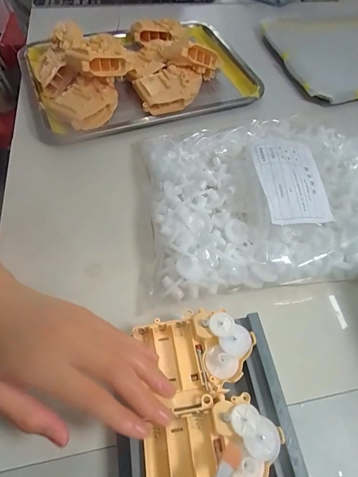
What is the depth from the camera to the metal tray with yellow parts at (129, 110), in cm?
47.5
